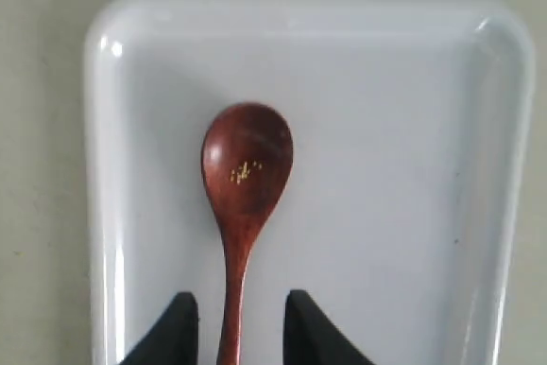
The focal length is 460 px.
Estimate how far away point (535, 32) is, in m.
0.211
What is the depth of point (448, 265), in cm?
23.2
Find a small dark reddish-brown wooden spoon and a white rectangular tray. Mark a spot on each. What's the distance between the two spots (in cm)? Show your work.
Small dark reddish-brown wooden spoon: at (243, 189), depth ~ 21.0 cm
White rectangular tray: at (386, 237), depth ~ 23.0 cm
Gap across the image ~ 7.5 cm
Depth gap = 23.0 - 21.0 = 2.0 cm
Straight-line distance = sqrt(gap across the image**2 + depth gap**2) = sqrt(7.5**2 + 2.0**2) = 7.8 cm
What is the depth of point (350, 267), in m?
0.233
